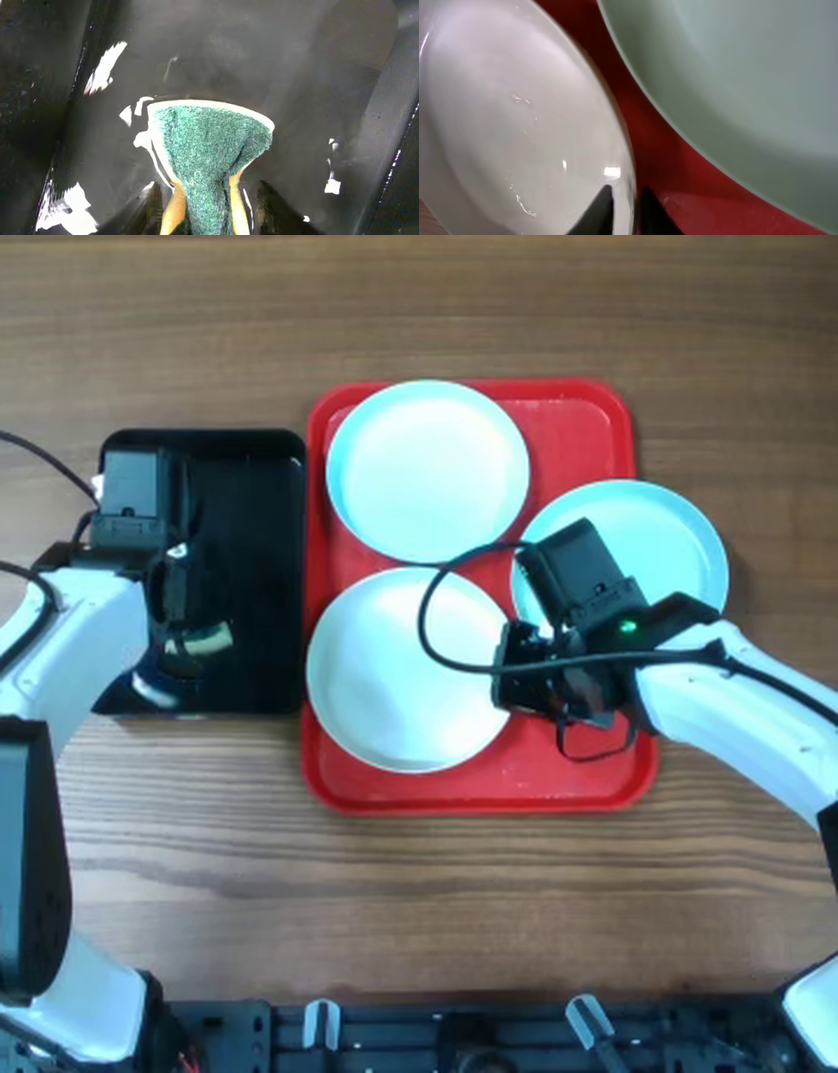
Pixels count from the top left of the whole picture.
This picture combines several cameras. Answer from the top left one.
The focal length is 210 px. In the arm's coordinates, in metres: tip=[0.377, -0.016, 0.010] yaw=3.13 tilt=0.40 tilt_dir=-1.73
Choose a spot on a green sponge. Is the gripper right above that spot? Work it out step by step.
Green sponge: pixel (209, 144)
Going straight down, the gripper lands at: (207, 193)
Error right in the image ~ 0.000 m
Error up in the image ~ 0.023 m
Image right, in the arm's axes = (cos(yaw), sin(yaw)) = (cos(3.13), sin(3.13)) = (-1.000, 0.012)
Image up, in the arm's axes = (-sin(yaw), cos(yaw)) = (-0.012, -1.000)
Move = error right * image right + error up * image up = 0.000 * (-1.000, 0.012) + 0.023 * (-0.012, -1.000) = (0.000, -0.023) m
Target = tip + move = (0.377, -0.016) + (0.000, -0.023) = (0.377, -0.039) m
Distance to move = sqrt(0.000**2 + (-0.023)**2) = 0.023 m
Lined up (within 0.02 m)? 0.023 >= 0.02, so no
